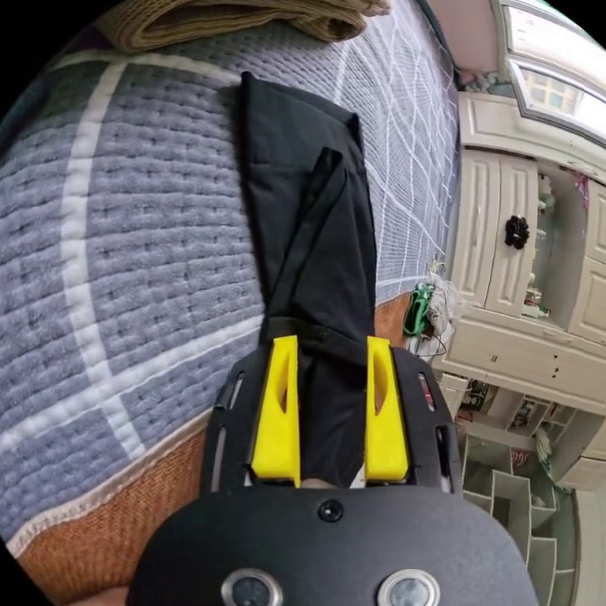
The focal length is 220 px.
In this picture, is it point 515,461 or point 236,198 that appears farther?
point 515,461

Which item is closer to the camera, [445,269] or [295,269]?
[295,269]

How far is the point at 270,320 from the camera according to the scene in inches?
8.12

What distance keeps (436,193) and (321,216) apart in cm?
108.3

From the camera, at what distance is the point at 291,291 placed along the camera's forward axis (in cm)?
21.0

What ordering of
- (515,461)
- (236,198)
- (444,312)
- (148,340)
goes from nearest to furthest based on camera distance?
(148,340)
(236,198)
(444,312)
(515,461)

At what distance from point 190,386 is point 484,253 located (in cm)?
181.6

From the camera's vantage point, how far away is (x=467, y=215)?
128.6 centimetres

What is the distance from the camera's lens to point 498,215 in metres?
1.13

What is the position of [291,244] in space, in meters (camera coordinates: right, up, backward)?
(-0.011, 0.054, -0.206)

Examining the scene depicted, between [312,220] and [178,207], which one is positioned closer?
[178,207]

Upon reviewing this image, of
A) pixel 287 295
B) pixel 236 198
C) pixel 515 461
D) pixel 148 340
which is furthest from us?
pixel 515 461

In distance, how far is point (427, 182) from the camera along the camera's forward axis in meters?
0.73

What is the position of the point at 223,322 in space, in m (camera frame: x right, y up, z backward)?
(-0.062, -0.014, -0.169)

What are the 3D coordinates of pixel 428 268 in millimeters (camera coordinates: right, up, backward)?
(665, 207, -1078)

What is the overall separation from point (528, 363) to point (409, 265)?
4.918 feet

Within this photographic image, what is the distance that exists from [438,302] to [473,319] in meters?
0.64

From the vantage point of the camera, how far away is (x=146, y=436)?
0.12 meters

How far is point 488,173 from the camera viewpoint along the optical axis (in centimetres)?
111.0

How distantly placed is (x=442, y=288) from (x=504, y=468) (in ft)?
8.23

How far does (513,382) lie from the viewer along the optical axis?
3.798ft

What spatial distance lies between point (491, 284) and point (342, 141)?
1.65m

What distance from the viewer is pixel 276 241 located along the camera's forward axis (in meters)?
0.20
